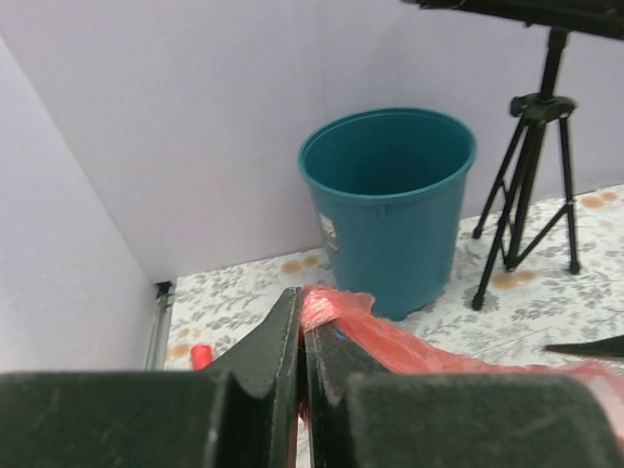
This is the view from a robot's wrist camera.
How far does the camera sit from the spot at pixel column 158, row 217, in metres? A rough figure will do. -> Estimated at 0.78 metres.
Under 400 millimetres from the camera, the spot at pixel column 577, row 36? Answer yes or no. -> No.
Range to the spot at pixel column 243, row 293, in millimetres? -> I'd estimate 810 millimetres.
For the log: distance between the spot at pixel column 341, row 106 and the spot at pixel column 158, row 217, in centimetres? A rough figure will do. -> Around 39 centimetres.
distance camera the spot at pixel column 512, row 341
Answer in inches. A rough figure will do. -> About 25 inches.
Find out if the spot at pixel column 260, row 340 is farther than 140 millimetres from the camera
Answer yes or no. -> No.
